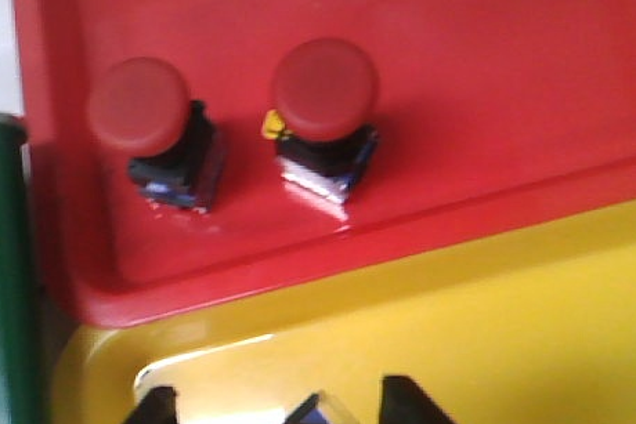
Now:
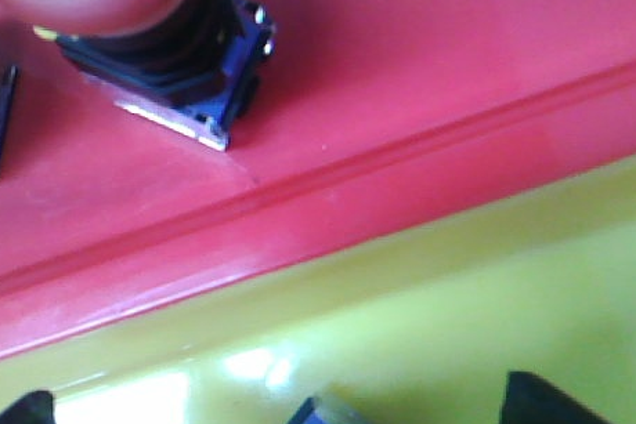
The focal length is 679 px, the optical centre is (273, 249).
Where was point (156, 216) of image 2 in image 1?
[301, 238]
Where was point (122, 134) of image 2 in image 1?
[282, 191]
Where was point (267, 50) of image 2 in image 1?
[374, 151]
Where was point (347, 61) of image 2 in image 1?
[416, 160]
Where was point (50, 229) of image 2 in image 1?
[237, 242]
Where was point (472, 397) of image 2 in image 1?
[478, 353]
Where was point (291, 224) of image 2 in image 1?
[386, 241]
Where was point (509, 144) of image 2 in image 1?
[503, 208]
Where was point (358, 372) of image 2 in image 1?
[413, 335]
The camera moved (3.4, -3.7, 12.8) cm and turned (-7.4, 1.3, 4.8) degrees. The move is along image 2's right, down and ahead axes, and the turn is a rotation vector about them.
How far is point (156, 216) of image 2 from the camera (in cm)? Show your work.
Same point in image 1: (301, 238)
Lens distortion: small
Corrected for the turn = (301, 238) rotated by (7.4, -1.3, -4.8) degrees = (281, 148)
Disparity in x = 281 − 156 = 125 px
Pixels from centre = 281 − 273 = 8 px
Depth = (focal length × move right − pixels from centre × move ahead) ÷ disparity = (679 × 3.4 − 8 × 12.8) ÷ 125 = (2308.6 − 102.4) ÷ 125 = 2206.2 ÷ 125 = 17.6 cm
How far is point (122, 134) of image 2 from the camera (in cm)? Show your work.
Same point in image 1: (282, 191)
Lens distortion: small
Corrected for the turn = (282, 191) rotated by (7.4, -1.3, -4.8) degrees = (258, 101)
Disparity in x = 258 − 122 = 136 px
Pixels from centre = 258 − 273 = -15 px
Depth = (focal length × move right − pixels from centre × move ahead) ÷ disparity = (679 × 3.4 − (-15) × 12.8) ÷ 136 = (2308.6 − (-192)) ÷ 136 = 2500.6 ÷ 136 = 18.4 cm
